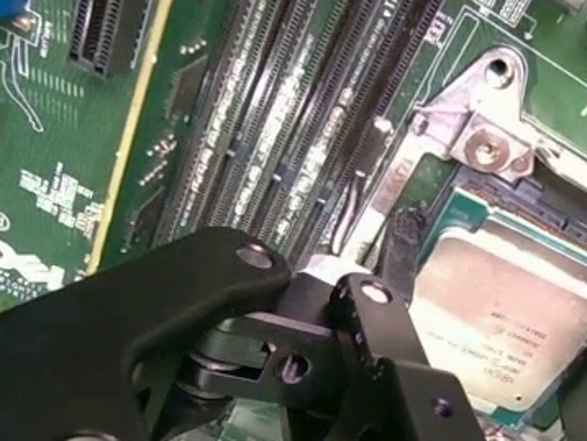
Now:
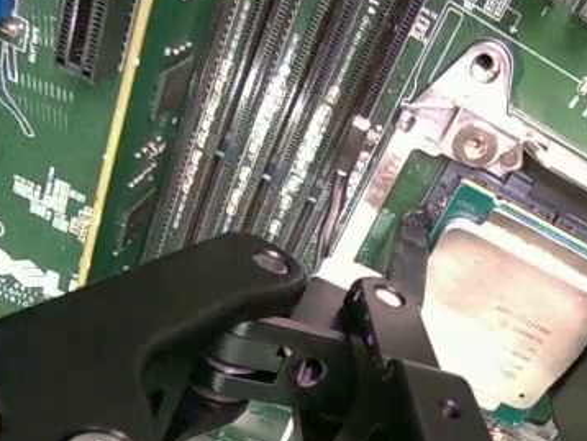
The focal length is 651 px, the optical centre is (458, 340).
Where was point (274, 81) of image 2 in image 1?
[287, 81]
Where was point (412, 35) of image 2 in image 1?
[427, 39]
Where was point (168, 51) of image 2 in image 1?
[183, 50]
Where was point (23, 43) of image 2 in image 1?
[35, 37]
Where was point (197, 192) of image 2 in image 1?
[206, 191]
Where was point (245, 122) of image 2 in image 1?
[256, 121]
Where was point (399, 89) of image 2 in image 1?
[412, 92]
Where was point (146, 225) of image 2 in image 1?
[155, 223]
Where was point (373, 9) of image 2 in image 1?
[388, 12]
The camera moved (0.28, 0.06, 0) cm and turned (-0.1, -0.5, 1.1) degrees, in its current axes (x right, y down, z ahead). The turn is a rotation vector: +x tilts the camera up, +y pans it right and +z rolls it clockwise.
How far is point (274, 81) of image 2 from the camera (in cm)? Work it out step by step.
In image 1: (287, 81)
Lens distortion: small
Without the rotation = (287, 81) rotated by (0.1, 0.5, -1.1) degrees = (288, 84)
Parallax in x = 288 − 274 = 14 px
Pixels from centre = 288 − 458 = -170 px
Depth = (focal length × move right − pixels from centre × move ahead) / parallax = (651 × 0.28 − (-170) × 0) / 14 = (182.28 − 0) / 14 = 182.28 / 14 = 13.0 cm
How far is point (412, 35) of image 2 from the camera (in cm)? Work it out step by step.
In image 1: (427, 39)
Lens distortion: small
Without the rotation = (427, 39) rotated by (0.1, 0.5, -1.1) degrees = (427, 38)
Parallax in x = 427 − 412 = 15 px
Pixels from centre = 427 − 458 = -31 px
Depth = (focal length × move right − pixels from centre × move ahead) / parallax = (651 × 0.28 − (-31) × 0) / 15 = (182.28 − 0) / 15 = 182.28 / 15 = 12.2 cm
